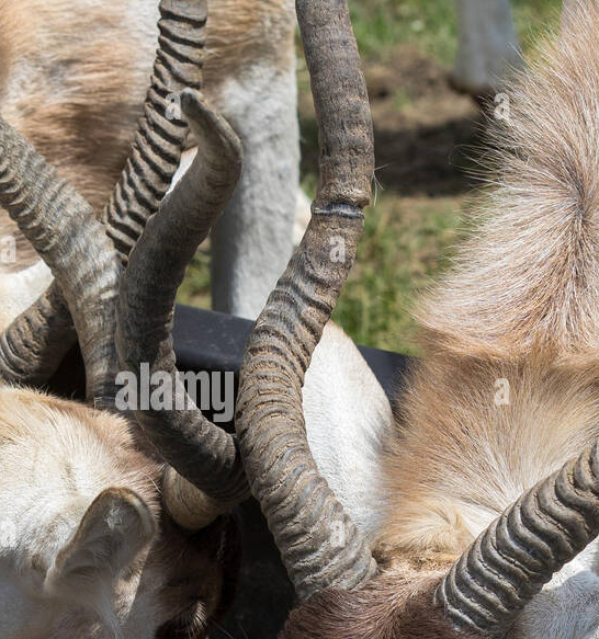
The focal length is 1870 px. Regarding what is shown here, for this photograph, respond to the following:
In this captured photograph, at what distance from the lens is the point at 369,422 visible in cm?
359

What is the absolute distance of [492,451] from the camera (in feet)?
11.2

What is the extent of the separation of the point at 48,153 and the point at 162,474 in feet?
4.37

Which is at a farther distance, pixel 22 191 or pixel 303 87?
pixel 303 87

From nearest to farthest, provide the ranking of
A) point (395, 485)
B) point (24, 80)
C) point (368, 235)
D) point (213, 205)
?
point (213, 205) → point (395, 485) → point (24, 80) → point (368, 235)

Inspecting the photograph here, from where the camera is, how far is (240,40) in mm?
4871

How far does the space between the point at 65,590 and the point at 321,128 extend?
0.93 m

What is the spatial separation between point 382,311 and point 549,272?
2.71 m

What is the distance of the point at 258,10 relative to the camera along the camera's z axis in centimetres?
488

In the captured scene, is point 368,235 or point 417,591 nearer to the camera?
point 417,591

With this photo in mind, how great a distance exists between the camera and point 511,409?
345 cm

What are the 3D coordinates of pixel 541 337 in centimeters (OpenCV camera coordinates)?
(45, 3, 352)

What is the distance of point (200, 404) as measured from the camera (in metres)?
4.09

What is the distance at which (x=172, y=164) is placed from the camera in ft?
12.4

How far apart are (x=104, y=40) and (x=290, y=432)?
1726mm

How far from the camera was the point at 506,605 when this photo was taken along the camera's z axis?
2.93 m

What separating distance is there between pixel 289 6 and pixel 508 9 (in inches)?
108

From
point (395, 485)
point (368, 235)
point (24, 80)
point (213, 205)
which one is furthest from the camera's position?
point (368, 235)

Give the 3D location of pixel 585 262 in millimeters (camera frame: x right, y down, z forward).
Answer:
(535, -105, 3580)

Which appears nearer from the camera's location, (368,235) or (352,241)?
(352,241)

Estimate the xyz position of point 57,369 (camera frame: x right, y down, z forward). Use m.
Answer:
(-0.49, 0.10, 3.81)

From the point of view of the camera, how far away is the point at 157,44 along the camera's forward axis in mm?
4415

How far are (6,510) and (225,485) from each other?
390mm
